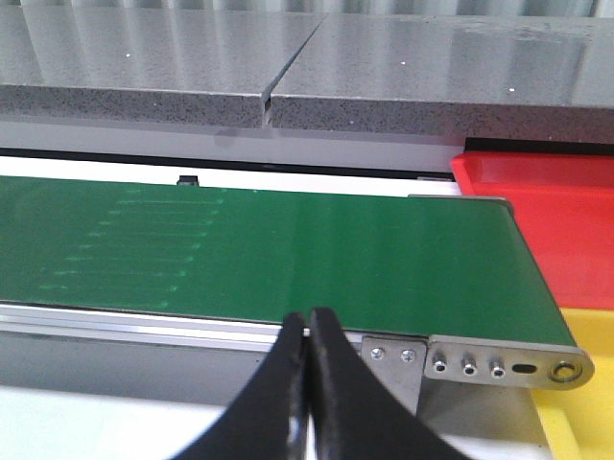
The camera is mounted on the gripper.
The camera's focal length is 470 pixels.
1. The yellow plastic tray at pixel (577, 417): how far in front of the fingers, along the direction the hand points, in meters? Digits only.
0.130
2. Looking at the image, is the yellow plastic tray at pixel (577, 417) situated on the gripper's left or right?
right
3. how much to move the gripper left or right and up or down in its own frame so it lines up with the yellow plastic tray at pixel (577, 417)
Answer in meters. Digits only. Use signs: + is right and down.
(0.161, 0.142)
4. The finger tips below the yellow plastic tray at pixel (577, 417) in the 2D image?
no
